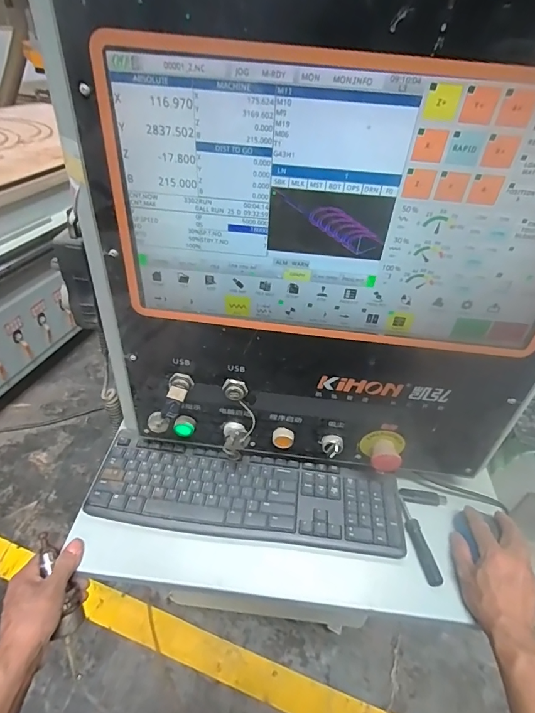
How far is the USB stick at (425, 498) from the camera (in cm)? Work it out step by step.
Opposite edges: (399, 494), (446, 500)
Real span across the view ≈ 7.1 cm
Apparent span = √((446 - 399)² + (500 - 494)²) = 47 px
Focal length ≈ 410 px
Distance from the camera = focal length · real span / apparent span = 410 · 7.1 / 47 = 61.9 cm
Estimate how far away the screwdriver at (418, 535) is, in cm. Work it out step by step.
Opposite edges: (399, 495), (438, 586)
Real span across the view ≈ 13.6 cm
Apparent span = √((438 - 399)² + (586 - 495)²) = 99 px
Distance from the camera = focal length · real span / apparent span = 410 · 13.6 / 99 = 56.3 cm
